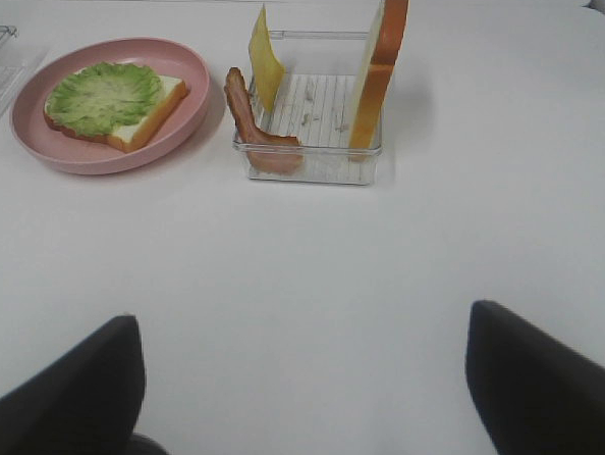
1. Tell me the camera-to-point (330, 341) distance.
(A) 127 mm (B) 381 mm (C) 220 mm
(B) 381 mm
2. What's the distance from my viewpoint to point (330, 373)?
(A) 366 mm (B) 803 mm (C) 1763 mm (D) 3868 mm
(A) 366 mm
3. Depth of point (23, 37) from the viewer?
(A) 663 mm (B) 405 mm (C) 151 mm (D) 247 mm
(A) 663 mm
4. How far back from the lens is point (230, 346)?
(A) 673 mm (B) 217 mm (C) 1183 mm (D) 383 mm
(D) 383 mm
